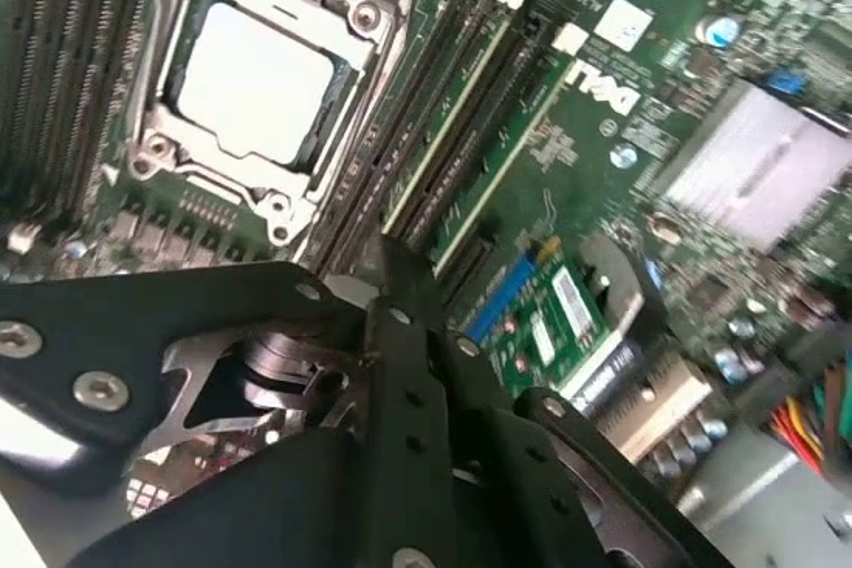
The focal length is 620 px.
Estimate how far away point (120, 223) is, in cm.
23.0
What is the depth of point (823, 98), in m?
0.194
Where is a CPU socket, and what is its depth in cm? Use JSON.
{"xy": [268, 64], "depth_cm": 19.6}
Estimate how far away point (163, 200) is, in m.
0.230
